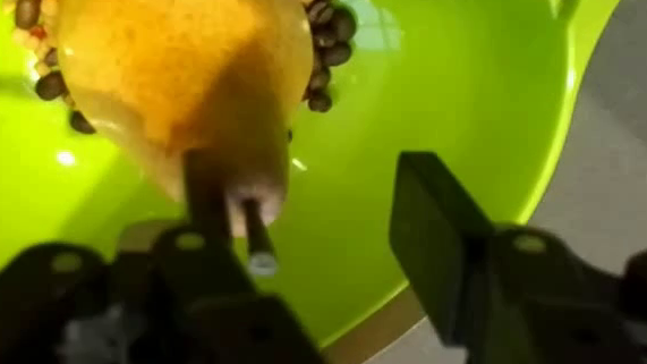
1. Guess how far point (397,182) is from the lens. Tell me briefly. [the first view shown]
It's about 17.5 centimeters away.
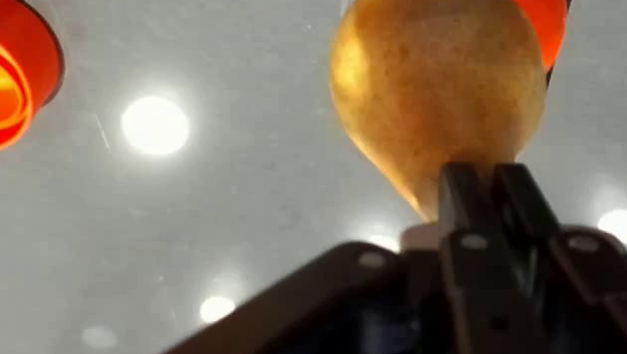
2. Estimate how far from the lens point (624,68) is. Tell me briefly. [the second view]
It's about 41.3 centimeters away.
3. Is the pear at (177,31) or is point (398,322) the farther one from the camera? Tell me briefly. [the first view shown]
Point (398,322) is farther.
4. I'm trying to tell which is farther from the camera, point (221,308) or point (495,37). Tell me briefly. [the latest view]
I think point (221,308).
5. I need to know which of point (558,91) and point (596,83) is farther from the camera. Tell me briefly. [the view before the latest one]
Point (596,83) is the more distant one.
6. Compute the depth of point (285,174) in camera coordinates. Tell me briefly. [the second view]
Estimated at 49.5 centimeters.
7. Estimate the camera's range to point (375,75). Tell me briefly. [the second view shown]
I'd say 18.5 centimeters.
